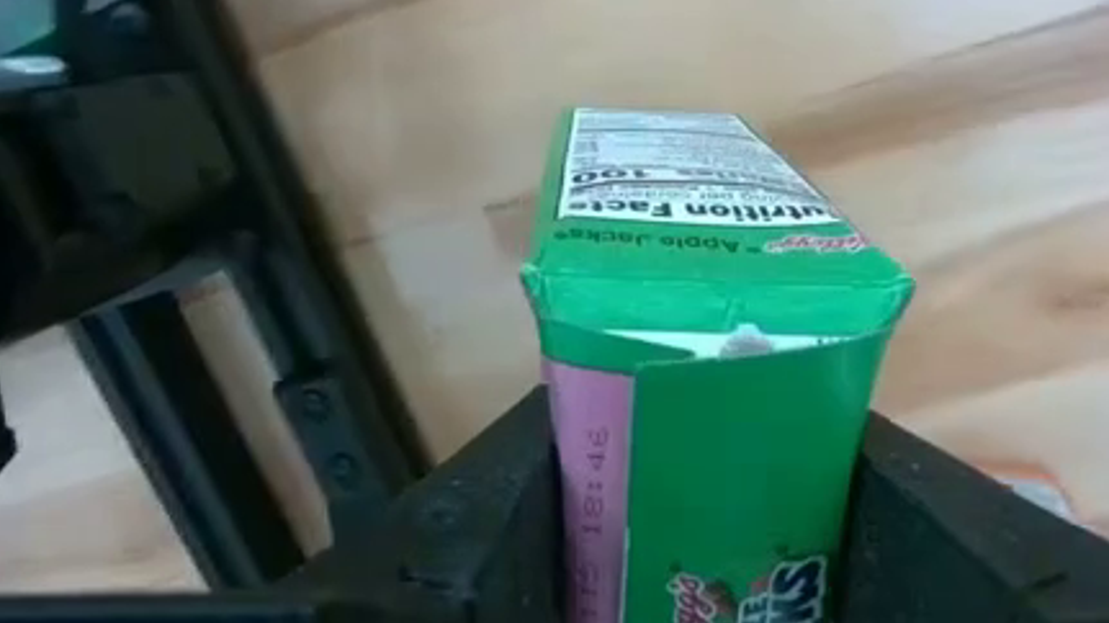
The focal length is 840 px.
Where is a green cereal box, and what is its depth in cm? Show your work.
Pixel: (711, 410)
Opposite edges: (554, 419), (865, 419)
Size in pixels = 865 − 554 = 311 px
True size ≈ 3.0 cm
Depth = focal length × true size / size in pixels = 840 × 3.0 / 311 = 8.1 cm
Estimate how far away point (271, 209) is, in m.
0.200
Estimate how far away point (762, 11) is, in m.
0.196
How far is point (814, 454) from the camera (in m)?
0.080
